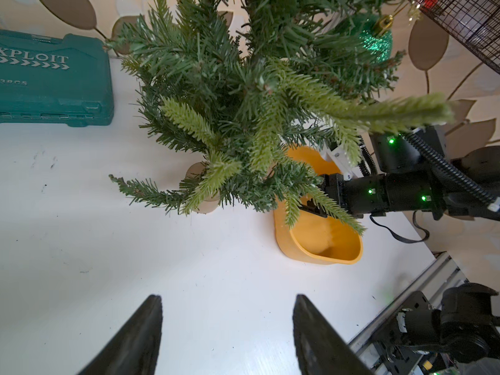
To centre the glittery green bauble @ (x=363, y=22) in the photo, should the glittery green bauble @ (x=363, y=22) be slid right or left, as seen from the camera?
left
If you guide a person sharing the camera's view toward the glittery green bauble @ (x=363, y=22) by clock directions, with 12 straight ahead, is it closer to 3 o'clock or 9 o'clock?
3 o'clock
